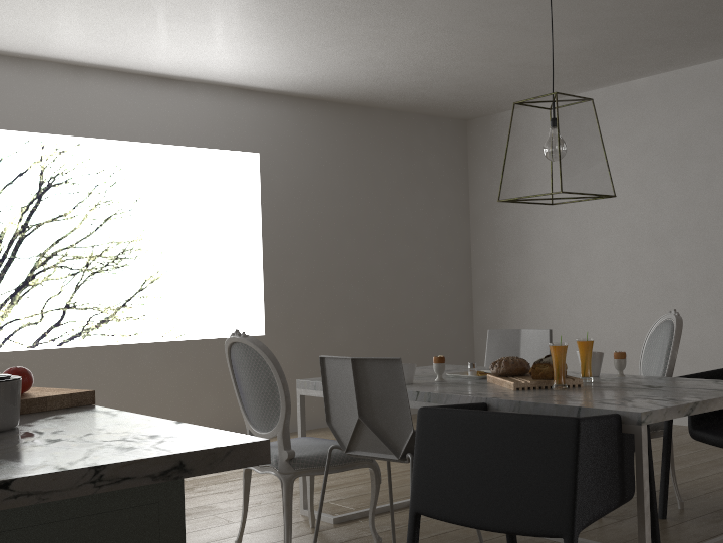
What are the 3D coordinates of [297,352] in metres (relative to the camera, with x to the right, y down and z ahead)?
(-0.45, 0.58, 6.33)

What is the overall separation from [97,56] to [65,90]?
320 mm

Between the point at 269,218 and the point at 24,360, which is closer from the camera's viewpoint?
the point at 24,360

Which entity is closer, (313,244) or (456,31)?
(456,31)

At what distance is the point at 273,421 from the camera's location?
3206mm

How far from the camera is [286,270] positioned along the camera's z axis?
20.7ft

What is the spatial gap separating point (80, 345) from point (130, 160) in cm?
132

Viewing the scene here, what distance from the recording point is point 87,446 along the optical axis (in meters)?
1.38

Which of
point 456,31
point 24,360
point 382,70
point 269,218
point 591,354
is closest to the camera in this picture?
point 591,354

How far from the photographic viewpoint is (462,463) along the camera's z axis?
2577 millimetres

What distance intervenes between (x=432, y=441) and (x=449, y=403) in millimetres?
447

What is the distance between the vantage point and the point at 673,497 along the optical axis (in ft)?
12.6

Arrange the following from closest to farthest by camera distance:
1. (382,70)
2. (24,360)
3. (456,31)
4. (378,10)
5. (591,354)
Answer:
(591,354)
(378,10)
(456,31)
(24,360)
(382,70)

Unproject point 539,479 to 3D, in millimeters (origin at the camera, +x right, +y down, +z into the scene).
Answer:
(487, 567, 2394)

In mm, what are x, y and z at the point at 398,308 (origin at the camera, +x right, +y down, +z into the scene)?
(290, 289, 6910)

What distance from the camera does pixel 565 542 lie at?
2.31m

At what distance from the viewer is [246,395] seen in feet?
10.8

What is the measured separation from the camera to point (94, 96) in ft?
18.2

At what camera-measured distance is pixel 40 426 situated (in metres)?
1.63

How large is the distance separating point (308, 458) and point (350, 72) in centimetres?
324

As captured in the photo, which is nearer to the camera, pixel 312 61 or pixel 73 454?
pixel 73 454

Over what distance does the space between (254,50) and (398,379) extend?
299 cm

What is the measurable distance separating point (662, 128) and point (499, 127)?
5.03ft
